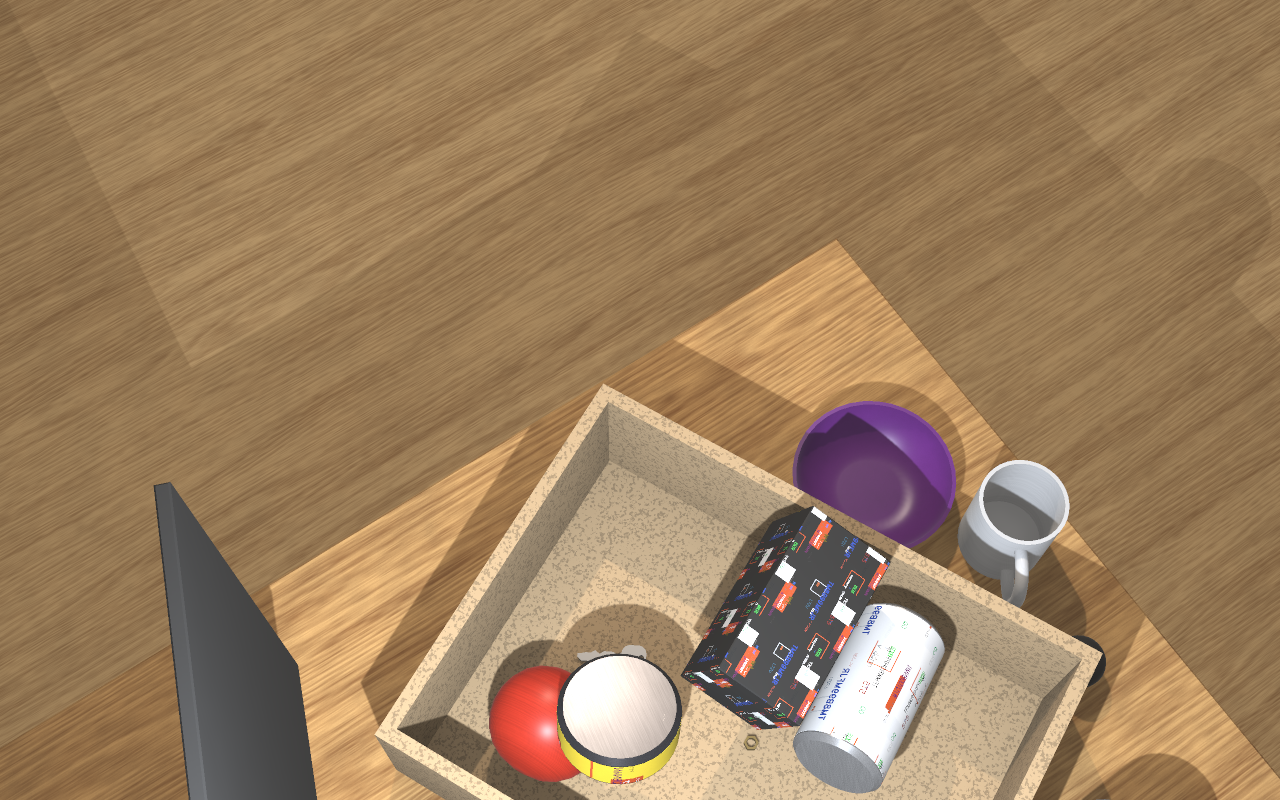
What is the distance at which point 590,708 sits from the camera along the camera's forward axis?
1121 millimetres

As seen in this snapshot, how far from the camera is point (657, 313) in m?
2.38

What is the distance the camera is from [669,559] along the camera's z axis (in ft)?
4.22

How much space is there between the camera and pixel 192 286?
239.2 centimetres

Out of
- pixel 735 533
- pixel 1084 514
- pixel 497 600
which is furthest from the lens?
pixel 1084 514

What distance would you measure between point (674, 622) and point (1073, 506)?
115.4cm

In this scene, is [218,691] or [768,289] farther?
[768,289]

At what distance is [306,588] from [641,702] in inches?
12.04

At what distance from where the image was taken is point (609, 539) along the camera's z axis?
1.29 metres

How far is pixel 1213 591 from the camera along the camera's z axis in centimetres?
222.6

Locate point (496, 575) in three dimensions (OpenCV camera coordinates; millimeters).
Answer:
(-100, 123, 1161)

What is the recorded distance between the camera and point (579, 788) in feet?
3.99

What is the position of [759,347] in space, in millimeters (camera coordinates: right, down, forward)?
(98, -43, 1365)

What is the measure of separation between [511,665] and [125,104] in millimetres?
1574

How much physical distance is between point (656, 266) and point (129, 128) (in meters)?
0.82

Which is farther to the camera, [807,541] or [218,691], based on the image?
[807,541]

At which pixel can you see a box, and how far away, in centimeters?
(786, 620), 110.1 centimeters

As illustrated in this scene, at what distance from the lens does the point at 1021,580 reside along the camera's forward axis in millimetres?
1212
